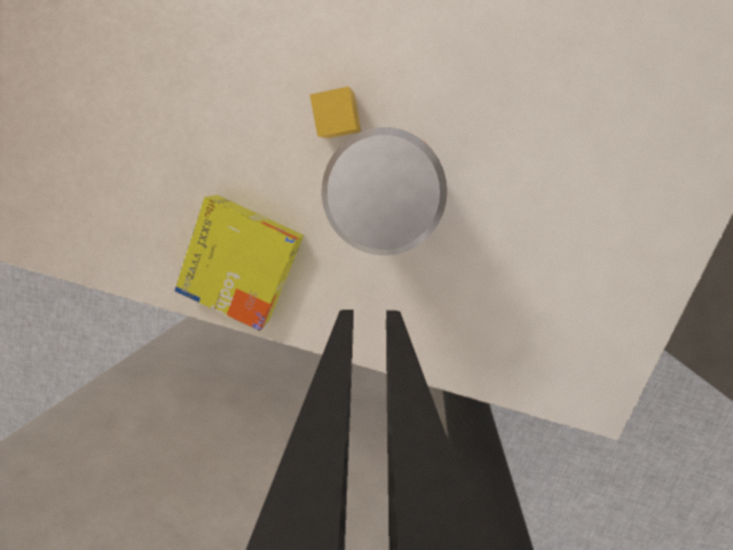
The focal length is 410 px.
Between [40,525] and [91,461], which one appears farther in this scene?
[91,461]

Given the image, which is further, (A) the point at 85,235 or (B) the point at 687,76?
(A) the point at 85,235

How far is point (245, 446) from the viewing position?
2.365ft

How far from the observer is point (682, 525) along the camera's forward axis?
142.9 centimetres

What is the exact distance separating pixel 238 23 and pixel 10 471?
0.656 m

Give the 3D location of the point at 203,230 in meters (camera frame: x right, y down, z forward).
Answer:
(-0.131, -0.035, 0.333)

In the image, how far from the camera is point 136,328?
58.26 inches

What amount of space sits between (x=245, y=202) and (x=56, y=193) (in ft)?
0.569

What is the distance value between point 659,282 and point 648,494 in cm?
150.7

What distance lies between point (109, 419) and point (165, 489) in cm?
18.6

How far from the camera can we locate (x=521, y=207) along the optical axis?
32.3 cm

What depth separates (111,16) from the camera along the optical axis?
0.322 m

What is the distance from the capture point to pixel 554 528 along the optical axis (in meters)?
1.492

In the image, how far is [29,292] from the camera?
149.4cm

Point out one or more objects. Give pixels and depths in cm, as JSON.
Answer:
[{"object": "block", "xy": [336, 112], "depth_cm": 29.4}, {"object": "box", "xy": [237, 261], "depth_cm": 33.6}, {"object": "can", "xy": [384, 190], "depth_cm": 21.2}]

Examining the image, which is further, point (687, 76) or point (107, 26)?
point (107, 26)

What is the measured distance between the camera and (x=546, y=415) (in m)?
0.366

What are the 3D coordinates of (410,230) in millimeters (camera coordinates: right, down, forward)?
(23, -23, 216)
